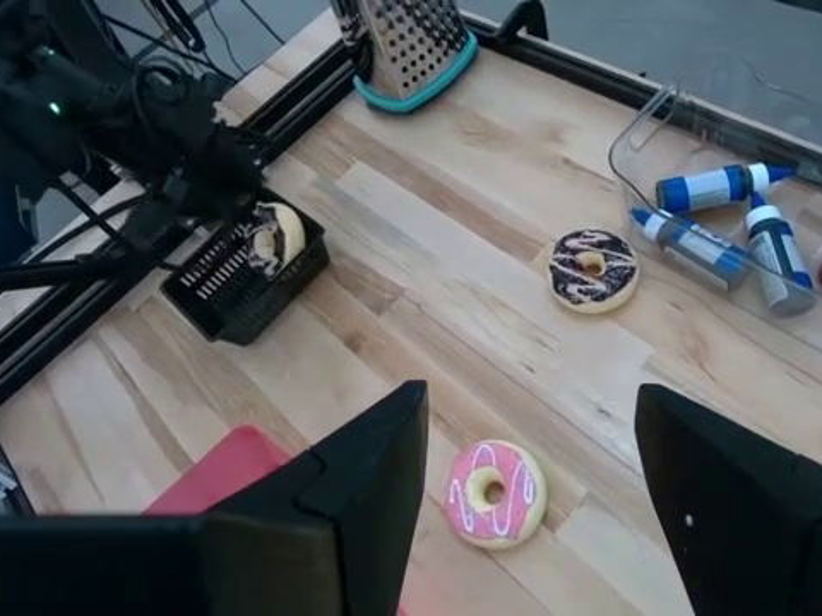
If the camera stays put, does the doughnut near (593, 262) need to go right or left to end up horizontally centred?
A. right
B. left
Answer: B
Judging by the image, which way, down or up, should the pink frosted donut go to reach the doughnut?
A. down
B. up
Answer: B
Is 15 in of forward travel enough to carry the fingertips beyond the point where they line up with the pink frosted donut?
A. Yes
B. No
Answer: A
